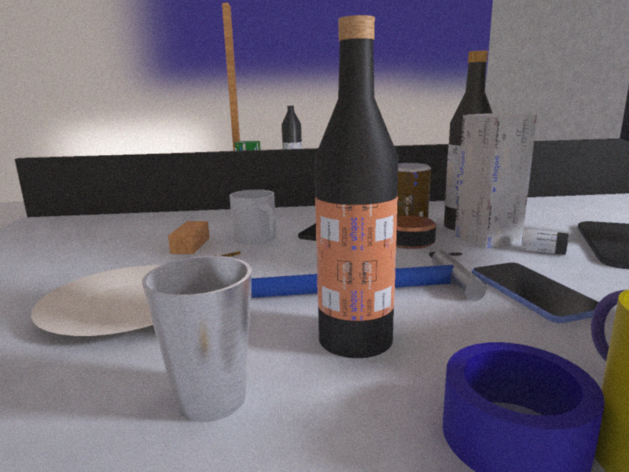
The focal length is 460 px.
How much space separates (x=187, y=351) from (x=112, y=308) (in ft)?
0.852

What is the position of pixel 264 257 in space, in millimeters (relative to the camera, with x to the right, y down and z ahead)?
(-78, 34, 714)

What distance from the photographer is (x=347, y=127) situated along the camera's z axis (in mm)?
387

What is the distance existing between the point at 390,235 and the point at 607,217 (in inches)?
26.78

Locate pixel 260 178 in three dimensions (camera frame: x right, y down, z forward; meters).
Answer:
(-0.122, -0.131, 1.045)

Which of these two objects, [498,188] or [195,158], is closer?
[498,188]

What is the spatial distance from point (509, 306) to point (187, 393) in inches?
14.76

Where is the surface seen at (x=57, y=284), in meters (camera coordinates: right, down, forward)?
(-0.354, 0.066, 0.631)

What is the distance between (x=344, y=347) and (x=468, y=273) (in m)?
0.213

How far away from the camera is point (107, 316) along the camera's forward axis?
1.725 ft

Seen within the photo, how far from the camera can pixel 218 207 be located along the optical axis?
105.8 cm

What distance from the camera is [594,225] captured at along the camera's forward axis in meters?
0.801

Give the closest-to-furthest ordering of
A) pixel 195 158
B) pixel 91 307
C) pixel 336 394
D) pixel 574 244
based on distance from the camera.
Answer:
pixel 336 394
pixel 91 307
pixel 574 244
pixel 195 158

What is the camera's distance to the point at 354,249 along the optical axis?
1.330 ft

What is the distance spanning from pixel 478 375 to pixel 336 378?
120 mm

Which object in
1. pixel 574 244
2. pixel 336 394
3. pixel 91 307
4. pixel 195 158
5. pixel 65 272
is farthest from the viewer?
pixel 195 158

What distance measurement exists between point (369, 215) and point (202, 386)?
193mm

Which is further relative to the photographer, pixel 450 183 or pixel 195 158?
pixel 195 158

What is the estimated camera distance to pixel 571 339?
46.1cm

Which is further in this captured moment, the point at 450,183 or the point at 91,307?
the point at 450,183

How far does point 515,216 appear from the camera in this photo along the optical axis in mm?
730

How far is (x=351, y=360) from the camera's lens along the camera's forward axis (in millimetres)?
435

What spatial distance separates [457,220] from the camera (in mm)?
782
